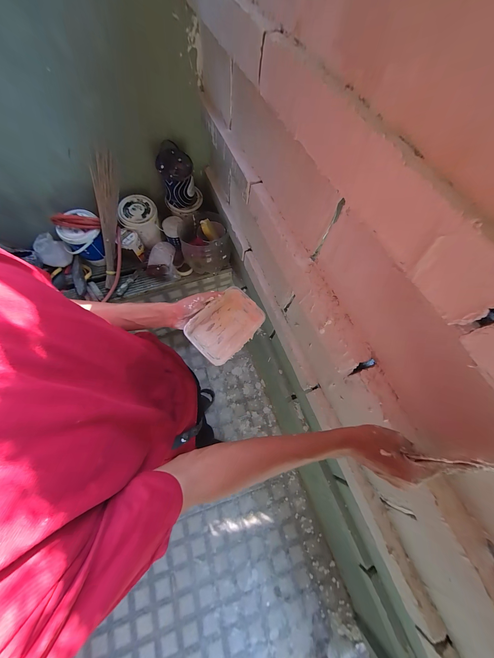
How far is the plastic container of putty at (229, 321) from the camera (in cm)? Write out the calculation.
Endpoints: (198, 350), (253, 300)
Physical size ≈ 17.0 cm
Size in the image = sqrt((253 - 198)^2 + (350 - 300)^2) = 74 px
Focal length ≈ 210 px
Depth = focal length * physical size / size in the image = 210 * 17.0 / 74 = 48.2 cm
